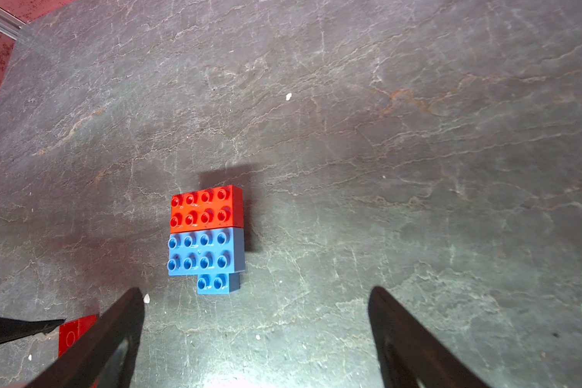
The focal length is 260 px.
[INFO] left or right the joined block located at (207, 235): left
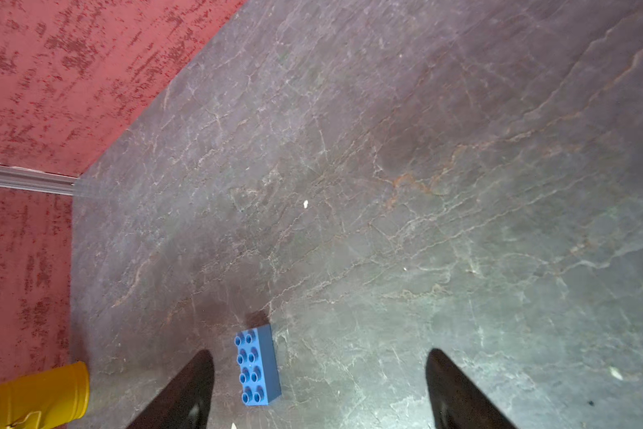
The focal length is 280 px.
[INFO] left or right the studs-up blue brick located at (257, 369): left
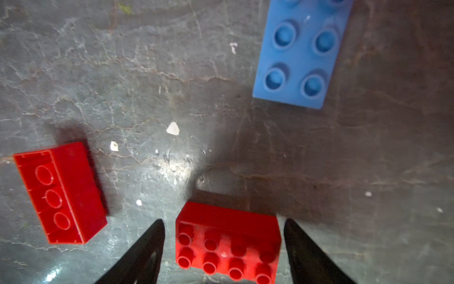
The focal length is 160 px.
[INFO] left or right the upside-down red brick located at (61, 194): left
